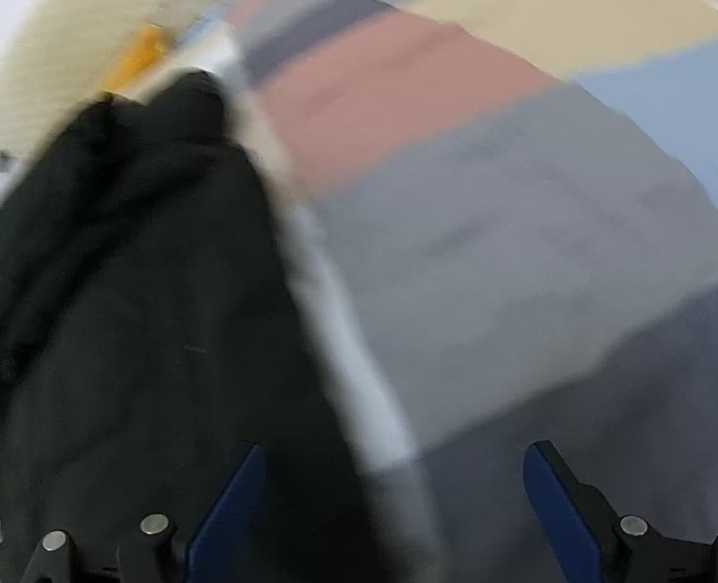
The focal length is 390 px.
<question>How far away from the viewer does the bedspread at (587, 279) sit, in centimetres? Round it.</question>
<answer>approximately 14 cm</answer>
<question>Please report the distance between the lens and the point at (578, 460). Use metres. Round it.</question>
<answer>approximately 0.11 m</answer>
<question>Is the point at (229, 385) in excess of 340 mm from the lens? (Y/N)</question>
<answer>N</answer>
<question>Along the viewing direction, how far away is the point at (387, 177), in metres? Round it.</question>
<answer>approximately 0.21 m</answer>
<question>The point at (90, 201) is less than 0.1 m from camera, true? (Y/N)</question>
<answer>N</answer>
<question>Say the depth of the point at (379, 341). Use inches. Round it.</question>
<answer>approximately 7 in</answer>
